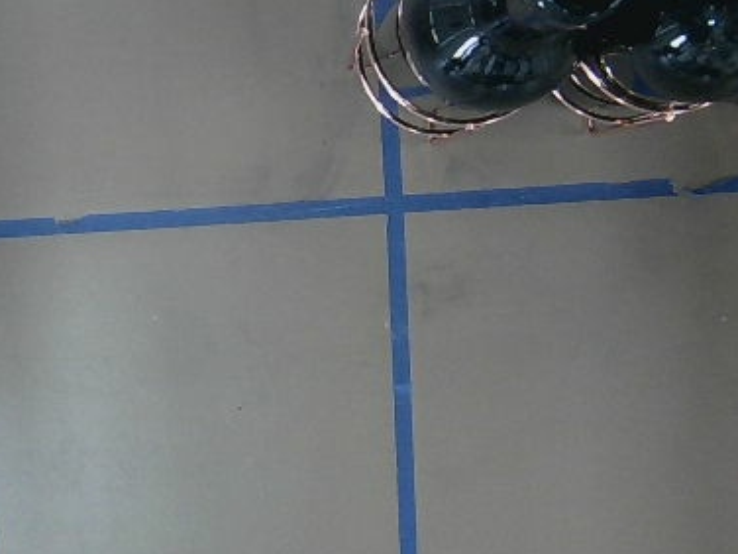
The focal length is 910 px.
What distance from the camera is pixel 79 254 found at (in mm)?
502

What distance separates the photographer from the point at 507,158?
1.691 feet

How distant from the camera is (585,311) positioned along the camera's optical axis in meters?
0.53

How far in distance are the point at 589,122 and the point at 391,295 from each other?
142mm

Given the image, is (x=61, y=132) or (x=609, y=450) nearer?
(x=61, y=132)

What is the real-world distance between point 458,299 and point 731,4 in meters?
0.23

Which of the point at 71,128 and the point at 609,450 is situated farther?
the point at 609,450

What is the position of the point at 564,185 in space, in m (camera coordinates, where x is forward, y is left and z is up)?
(0.519, -0.107, 0.050)

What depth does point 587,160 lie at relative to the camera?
0.52 m

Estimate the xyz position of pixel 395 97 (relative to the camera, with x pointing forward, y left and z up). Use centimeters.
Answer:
(47.9, -1.3, 9.3)

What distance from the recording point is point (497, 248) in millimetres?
519

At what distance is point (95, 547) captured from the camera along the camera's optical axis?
0.51 metres

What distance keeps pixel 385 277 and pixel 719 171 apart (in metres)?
0.19

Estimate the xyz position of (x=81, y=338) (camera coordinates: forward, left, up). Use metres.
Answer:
(0.505, 0.163, -0.035)

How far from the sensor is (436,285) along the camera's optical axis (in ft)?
1.70

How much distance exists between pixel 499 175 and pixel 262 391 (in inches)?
7.06

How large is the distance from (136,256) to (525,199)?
0.718 feet

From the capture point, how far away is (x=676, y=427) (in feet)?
1.75

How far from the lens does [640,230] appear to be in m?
0.52

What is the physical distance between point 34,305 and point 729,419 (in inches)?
15.66
